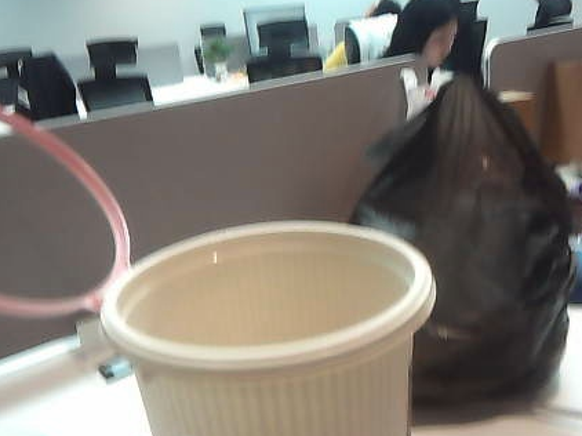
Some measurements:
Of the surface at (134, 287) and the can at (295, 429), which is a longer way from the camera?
The surface at (134, 287)

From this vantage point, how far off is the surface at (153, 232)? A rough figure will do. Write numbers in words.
Ninety-eight centimetres

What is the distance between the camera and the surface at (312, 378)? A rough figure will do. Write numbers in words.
Thirty-eight centimetres

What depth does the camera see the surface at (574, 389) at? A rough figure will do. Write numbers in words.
Seventy-four centimetres

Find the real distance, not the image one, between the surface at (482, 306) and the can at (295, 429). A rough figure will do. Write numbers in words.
Thirty-one centimetres

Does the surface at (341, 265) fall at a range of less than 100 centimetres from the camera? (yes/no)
Yes

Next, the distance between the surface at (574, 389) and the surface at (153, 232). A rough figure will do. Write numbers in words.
Sixty-two centimetres

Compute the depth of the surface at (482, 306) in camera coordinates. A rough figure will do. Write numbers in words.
Sixty-four centimetres

